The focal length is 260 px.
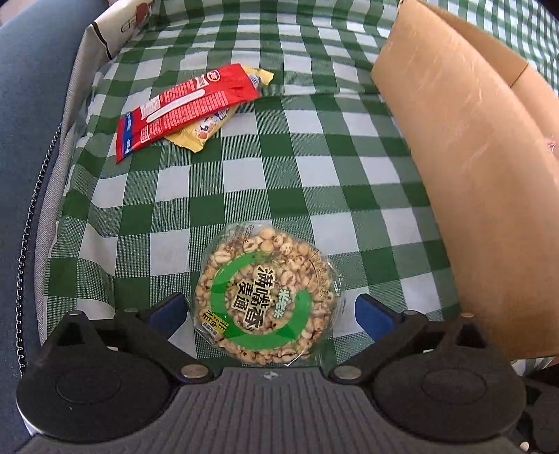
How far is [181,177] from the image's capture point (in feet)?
0.65

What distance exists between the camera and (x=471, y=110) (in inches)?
5.30

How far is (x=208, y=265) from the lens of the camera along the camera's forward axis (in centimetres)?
13.7

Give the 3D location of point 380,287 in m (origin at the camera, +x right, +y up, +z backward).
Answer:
(0.079, -0.039, -0.176)

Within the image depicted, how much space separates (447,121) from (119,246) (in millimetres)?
280

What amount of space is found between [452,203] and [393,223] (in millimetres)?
57

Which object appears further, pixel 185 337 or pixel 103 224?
pixel 103 224

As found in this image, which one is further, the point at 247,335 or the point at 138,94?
the point at 138,94

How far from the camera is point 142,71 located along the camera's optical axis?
24.1 centimetres

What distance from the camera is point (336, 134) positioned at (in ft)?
0.75

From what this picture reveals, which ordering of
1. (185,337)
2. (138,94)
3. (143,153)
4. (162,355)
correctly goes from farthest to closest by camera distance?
(138,94) → (143,153) → (185,337) → (162,355)

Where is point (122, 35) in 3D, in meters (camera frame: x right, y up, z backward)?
(-0.211, 0.278, -0.237)

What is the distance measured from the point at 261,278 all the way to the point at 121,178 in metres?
0.15

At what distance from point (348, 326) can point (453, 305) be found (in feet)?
0.33

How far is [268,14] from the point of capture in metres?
0.32

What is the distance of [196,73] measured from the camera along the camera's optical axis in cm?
24.3

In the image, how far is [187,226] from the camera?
18.1 centimetres

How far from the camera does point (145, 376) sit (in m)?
0.06

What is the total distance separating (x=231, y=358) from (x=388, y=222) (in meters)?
0.16

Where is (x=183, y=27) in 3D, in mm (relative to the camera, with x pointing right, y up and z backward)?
(-140, 324, -296)

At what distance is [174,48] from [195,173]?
0.686ft

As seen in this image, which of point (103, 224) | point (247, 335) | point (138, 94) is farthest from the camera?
point (138, 94)

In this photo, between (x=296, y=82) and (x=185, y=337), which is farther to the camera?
(x=296, y=82)
